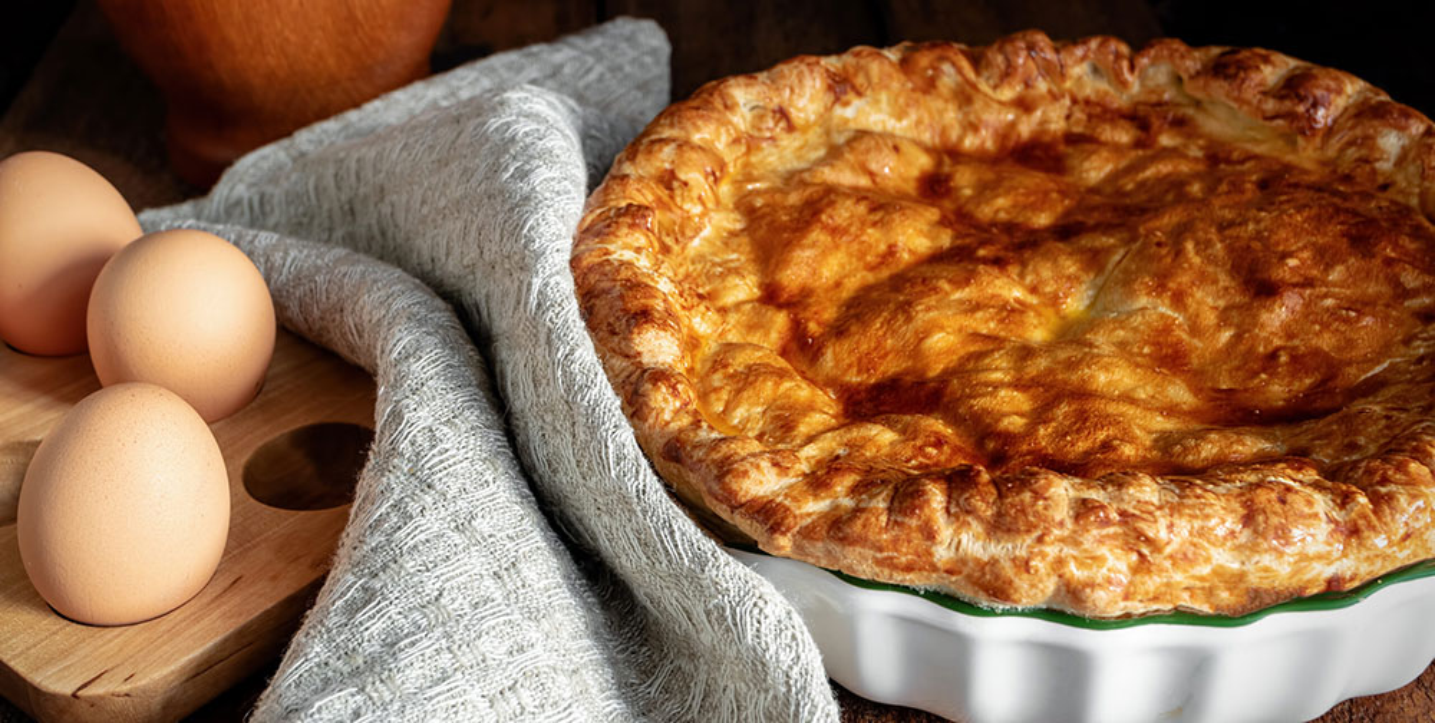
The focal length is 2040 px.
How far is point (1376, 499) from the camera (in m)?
0.39
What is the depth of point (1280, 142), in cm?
51.7
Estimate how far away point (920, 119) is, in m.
0.54
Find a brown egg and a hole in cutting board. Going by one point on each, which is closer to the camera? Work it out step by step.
Brown egg: pixel (122, 507), depth ≈ 40.2 cm
Hole in cutting board: pixel (309, 466), depth ≈ 48.5 cm
Compare the depths: 40.2 < 48.5
Closer to the camera: brown egg
